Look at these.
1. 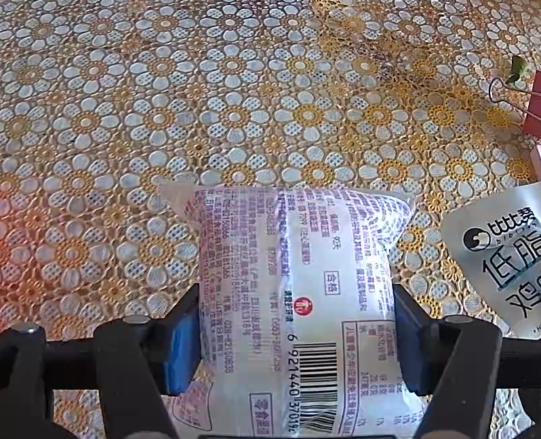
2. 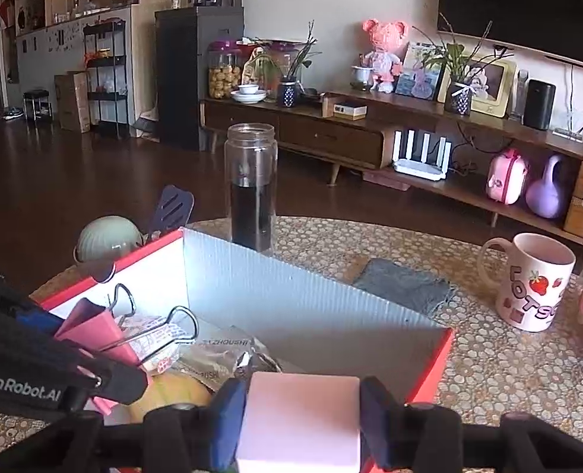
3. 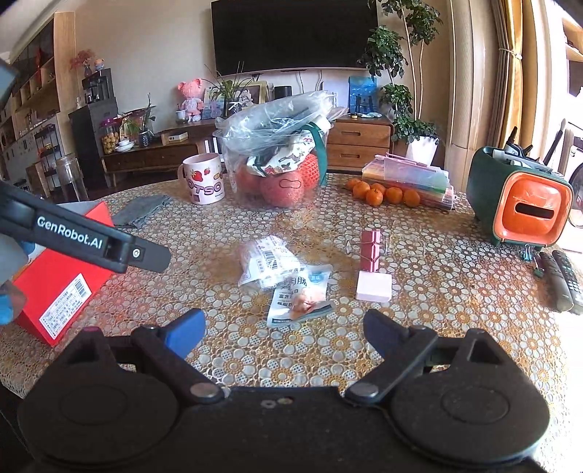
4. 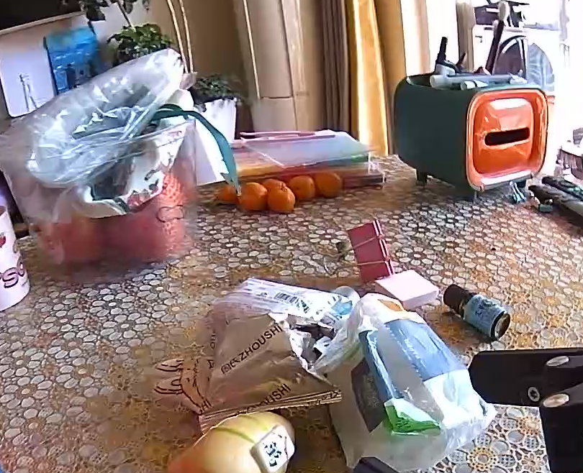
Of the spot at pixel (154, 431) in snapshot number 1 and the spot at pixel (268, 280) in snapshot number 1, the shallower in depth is the spot at pixel (154, 431) in snapshot number 1.
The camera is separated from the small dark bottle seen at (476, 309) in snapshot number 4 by 41.4cm.
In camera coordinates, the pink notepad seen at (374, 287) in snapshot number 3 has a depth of 30.7cm.
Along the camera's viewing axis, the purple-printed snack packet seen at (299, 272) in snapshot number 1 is 12.5cm out.
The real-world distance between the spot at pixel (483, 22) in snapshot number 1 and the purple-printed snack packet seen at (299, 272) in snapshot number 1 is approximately 38.0cm.
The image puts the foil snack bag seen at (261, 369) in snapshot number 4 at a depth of 31.5cm.
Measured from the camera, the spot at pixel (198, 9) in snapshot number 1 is 36.9cm away.
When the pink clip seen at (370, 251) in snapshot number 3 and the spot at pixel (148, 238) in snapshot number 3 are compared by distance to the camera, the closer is the pink clip seen at (370, 251) in snapshot number 3.
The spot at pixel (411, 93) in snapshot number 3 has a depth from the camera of 143.3cm.
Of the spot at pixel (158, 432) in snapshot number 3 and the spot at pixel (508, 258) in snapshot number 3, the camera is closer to the spot at pixel (158, 432) in snapshot number 3.
